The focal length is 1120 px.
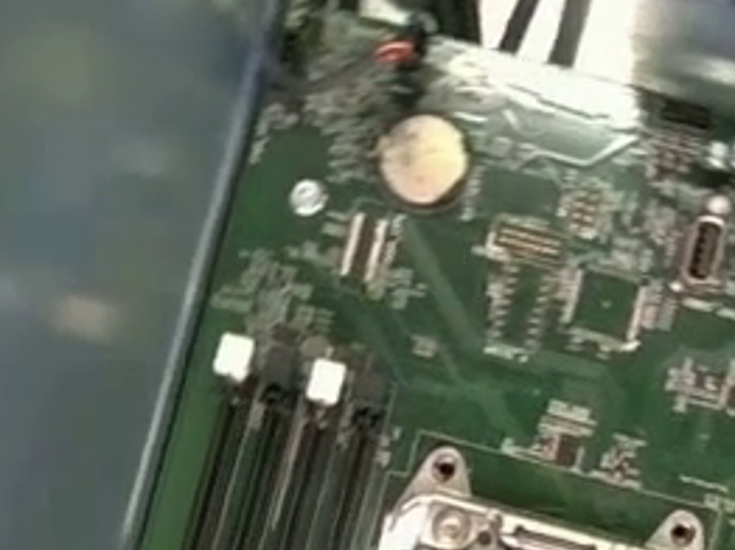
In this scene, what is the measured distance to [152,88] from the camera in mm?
203

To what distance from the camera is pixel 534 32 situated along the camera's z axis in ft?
0.914

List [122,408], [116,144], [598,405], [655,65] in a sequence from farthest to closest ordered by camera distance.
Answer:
[655,65], [598,405], [122,408], [116,144]

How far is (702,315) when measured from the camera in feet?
0.821

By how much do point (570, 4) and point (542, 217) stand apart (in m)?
0.058

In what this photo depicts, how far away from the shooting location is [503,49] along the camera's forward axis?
27.7cm

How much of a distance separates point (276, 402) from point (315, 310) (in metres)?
0.025

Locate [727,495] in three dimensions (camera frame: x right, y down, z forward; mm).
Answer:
(82, 50, 244)

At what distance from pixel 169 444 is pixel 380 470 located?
0.159ft

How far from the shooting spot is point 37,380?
0.592 ft

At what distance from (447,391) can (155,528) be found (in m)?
0.073

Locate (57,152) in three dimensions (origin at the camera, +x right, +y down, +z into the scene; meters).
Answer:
(-0.045, -0.017, 0.169)

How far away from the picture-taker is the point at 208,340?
0.259 metres

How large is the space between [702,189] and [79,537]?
155 millimetres

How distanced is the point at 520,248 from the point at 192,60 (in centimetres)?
8.4

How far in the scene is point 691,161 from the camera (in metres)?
0.255

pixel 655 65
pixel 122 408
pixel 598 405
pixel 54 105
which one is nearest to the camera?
pixel 54 105

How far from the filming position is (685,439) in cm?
24.6

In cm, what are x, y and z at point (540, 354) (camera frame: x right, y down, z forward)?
(3.9, 1.8, 25.2)

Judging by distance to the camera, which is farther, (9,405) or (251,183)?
(251,183)

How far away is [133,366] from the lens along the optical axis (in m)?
0.228

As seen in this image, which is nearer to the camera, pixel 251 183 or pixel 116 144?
pixel 116 144
